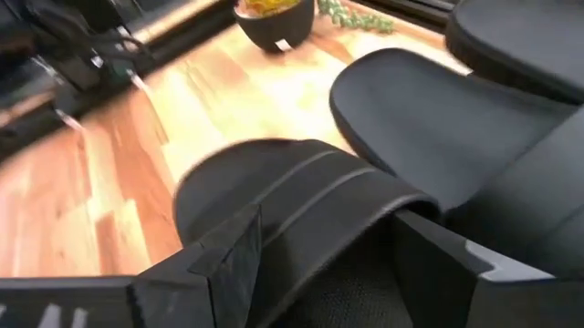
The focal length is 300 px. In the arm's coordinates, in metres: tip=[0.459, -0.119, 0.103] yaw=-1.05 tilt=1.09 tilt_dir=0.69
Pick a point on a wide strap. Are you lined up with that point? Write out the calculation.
Wide strap: at (301, 197)
Spot straight below the gripper: (326, 214)
Offset right in the image ≈ -0.009 m
Offset up in the image ≈ 0.007 m
Image right, in the arm's axes = (cos(yaw), sin(yaw)) = (cos(-1.05), sin(-1.05)) = (0.498, -0.867)
Image up, in the arm's axes = (-sin(yaw), cos(yaw)) = (0.867, 0.498)
Move = offset right * image right + offset up * image up = -0.009 * (0.498, -0.867) + 0.007 * (0.867, 0.498) = (0.002, 0.011) m
Target = tip + move = (0.459, -0.119) + (0.002, 0.011) = (0.461, -0.108) m
Distance to move = sqrt(0.002^2 + 0.011^2) = 0.011 m
Lined up (within 0.02 m)? 0.011 < 0.02, so yes
